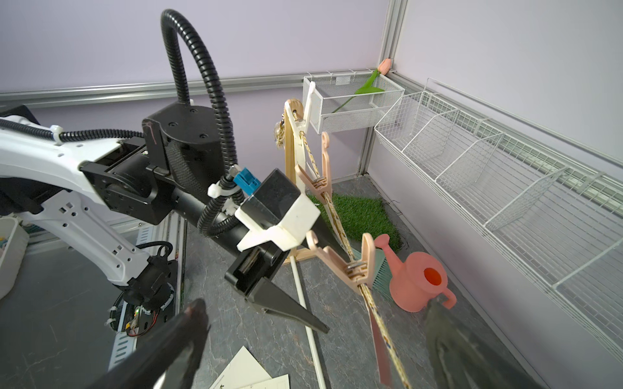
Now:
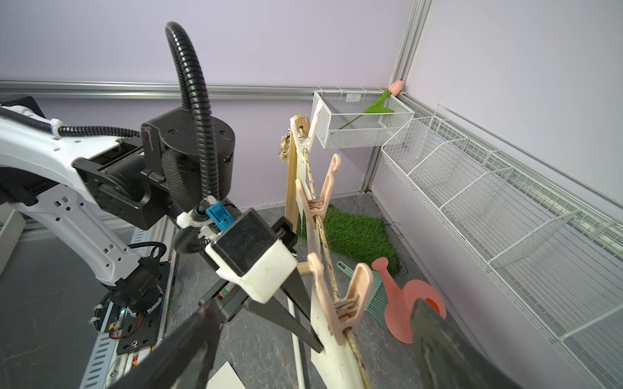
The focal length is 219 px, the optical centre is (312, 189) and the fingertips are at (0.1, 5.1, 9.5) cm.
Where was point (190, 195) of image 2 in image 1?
[198, 181]
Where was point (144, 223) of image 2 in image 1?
[154, 218]
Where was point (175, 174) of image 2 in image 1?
[181, 163]
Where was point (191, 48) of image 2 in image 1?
[195, 31]
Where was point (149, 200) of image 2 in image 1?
[157, 195]
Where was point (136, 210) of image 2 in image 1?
[146, 206]
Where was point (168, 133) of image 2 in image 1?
[168, 125]
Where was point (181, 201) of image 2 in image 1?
[190, 188]
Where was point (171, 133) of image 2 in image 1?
[171, 126]
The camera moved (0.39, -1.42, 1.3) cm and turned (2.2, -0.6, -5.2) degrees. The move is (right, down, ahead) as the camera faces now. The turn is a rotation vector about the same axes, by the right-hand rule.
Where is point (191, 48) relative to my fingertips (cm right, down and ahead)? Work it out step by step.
In image 1: (195, 31)
Lens distortion: small, but non-square pixels can throw off triangulation
Depth by eye ≈ 12.1 cm
Right of the camera ≈ -6.7 cm
Down from the camera ≈ -7.3 cm
From the fingertips = (right, down, depth) - fingertips = (-6.7, -7.3, 12.1) - (0.1, 5.1, 9.5) = (-6.8, -12.4, 2.6) cm
Would closing now pinch that exact spot? no
